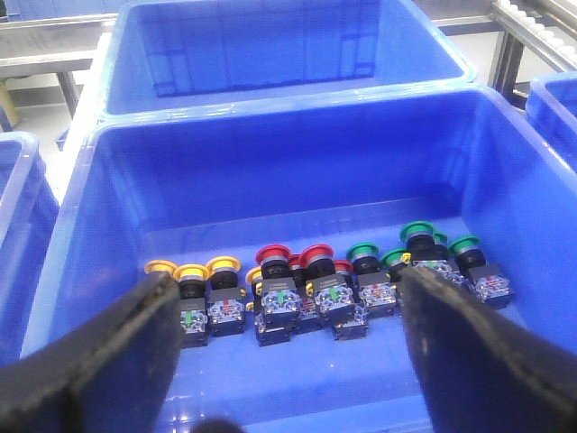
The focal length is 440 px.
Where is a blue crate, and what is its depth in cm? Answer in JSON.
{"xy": [213, 53], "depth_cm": 73.3}
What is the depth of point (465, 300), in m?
0.089
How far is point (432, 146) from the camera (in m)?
0.522
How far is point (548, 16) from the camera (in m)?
1.074
